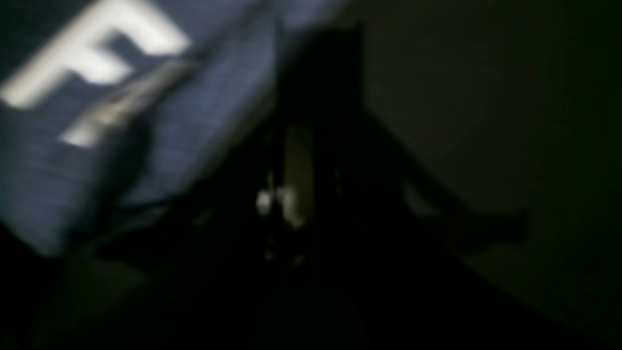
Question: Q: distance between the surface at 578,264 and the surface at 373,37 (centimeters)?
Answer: about 12.7 cm

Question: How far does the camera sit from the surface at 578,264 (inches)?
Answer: about 6.2 in

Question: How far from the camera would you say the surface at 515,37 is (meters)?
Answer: about 0.146 m

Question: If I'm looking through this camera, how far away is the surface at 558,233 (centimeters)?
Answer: about 15.5 cm

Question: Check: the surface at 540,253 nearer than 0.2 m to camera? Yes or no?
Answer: yes

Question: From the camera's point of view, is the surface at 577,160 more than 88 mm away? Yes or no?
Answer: yes

